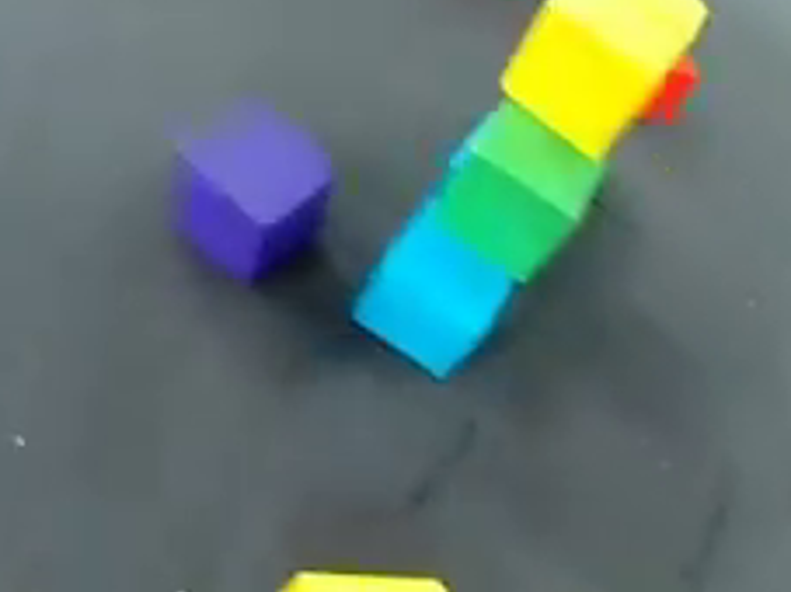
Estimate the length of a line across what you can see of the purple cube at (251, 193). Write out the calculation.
Physical size: about 4.3 cm
Edge pixels: (185, 235), (321, 150)
Apparent size = sqrt((321 - 185)^2 + (235 - 150)^2) = 160 px
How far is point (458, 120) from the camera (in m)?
0.252
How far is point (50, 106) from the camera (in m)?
0.211
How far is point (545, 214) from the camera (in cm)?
16.3
